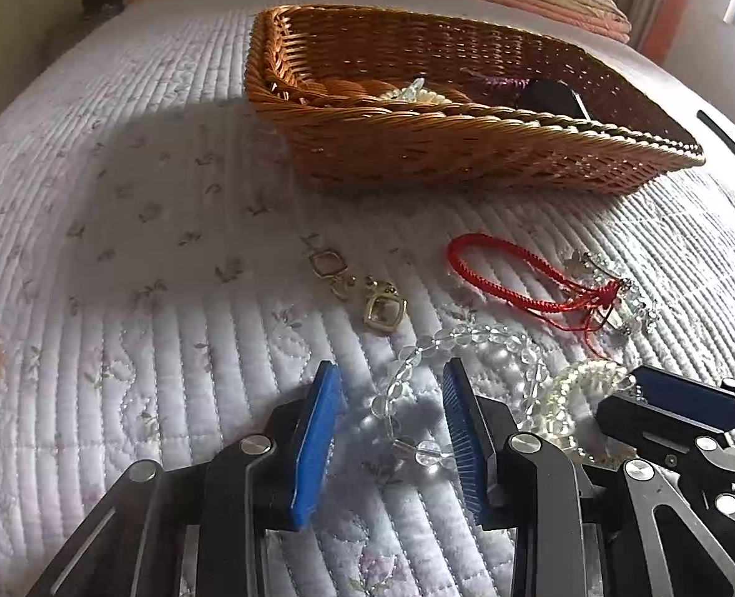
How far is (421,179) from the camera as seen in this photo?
178 millimetres

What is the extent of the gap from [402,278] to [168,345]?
0.316 feet

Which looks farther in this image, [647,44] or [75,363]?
[647,44]

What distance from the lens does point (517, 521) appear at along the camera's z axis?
6.7cm

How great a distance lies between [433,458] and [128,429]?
0.335 feet

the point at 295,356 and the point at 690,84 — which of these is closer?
the point at 295,356

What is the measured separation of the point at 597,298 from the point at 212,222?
18.1 cm

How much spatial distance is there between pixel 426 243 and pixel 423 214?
0.020 m

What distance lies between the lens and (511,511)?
0.067m

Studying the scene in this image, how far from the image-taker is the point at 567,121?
0.140 m

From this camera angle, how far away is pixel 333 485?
0.350ft

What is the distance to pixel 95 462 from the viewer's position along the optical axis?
0.317 feet

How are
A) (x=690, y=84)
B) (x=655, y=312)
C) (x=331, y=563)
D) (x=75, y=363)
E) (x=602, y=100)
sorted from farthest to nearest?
(x=690, y=84) → (x=602, y=100) → (x=655, y=312) → (x=75, y=363) → (x=331, y=563)

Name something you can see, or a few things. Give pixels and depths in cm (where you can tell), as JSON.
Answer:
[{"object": "brown wicker basket", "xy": [456, 158], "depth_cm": 15.9}, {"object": "clear bead bracelet", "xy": [443, 339]}, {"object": "quilted bed cover", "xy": [81, 301], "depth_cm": 13.1}, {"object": "red cord bracelet", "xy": [519, 276]}, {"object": "pale yellow bead bracelet", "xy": [581, 396]}, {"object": "crystal charm bracelet", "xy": [625, 288]}]

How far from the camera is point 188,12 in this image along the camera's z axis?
453 millimetres

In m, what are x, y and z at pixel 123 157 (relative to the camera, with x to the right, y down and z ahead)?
(-0.153, -0.084, 0.192)

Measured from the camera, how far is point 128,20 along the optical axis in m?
0.449

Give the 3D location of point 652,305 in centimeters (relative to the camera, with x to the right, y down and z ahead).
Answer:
(15.2, 0.6, 16.5)
